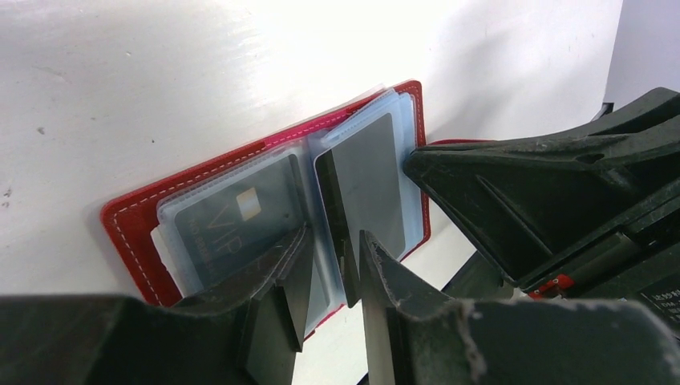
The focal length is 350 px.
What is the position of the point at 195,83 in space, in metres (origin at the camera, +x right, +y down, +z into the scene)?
(-0.047, -0.036, 0.109)

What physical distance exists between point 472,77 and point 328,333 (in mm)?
186

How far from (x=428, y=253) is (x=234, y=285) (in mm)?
192

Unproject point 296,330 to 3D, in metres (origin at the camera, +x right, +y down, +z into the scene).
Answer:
(-0.015, 0.042, 0.108)

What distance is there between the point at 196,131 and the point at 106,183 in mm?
30

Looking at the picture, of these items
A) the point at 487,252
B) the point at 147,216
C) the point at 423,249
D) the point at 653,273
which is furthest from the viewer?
the point at 423,249

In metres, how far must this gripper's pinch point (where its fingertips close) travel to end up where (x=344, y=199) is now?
0.02

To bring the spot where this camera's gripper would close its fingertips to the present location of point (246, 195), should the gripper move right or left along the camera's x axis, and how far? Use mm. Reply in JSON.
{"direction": "left", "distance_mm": 31}

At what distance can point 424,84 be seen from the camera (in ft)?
0.64

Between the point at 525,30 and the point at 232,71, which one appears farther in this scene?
the point at 525,30

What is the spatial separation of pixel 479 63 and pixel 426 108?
67 millimetres

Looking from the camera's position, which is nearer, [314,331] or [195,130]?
[195,130]

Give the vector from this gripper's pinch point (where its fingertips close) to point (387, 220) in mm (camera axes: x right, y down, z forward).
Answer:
(27, -4, 33)

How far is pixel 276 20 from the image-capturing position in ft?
0.40

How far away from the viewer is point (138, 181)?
0.10 meters

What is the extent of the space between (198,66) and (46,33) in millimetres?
36

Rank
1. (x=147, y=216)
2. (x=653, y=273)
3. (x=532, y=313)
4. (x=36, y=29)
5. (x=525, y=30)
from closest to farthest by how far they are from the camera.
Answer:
(x=532, y=313) < (x=36, y=29) < (x=147, y=216) < (x=653, y=273) < (x=525, y=30)

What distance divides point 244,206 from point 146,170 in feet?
0.11

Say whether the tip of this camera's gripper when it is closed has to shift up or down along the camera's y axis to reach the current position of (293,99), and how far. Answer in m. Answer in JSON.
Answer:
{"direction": "up", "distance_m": 0.055}

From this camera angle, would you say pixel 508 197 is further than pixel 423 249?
No

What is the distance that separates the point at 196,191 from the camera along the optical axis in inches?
4.44

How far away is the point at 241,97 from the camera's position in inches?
4.77

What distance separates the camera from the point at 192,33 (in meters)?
0.10

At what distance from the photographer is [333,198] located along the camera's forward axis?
0.14 metres

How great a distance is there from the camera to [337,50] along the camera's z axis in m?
0.15

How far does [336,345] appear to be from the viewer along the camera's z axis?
0.20 metres

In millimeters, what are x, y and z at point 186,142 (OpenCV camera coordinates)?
(-51, -17, 112)
